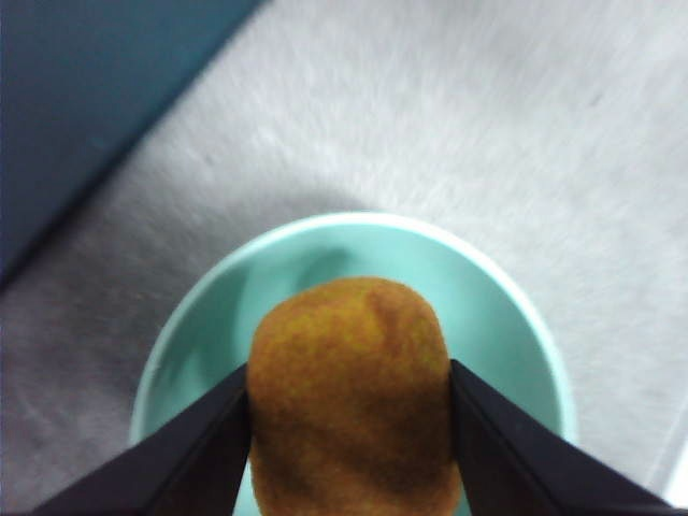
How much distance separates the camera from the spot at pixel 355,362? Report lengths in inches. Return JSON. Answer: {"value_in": 4.3}
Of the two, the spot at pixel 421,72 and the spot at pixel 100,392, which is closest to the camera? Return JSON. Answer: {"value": "spot at pixel 100,392"}
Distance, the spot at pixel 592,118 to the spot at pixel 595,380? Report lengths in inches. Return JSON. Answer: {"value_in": 4.8}
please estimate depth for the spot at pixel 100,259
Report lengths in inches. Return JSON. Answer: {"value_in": 7.3}
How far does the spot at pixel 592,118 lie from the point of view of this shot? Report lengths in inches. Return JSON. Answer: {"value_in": 9.1}
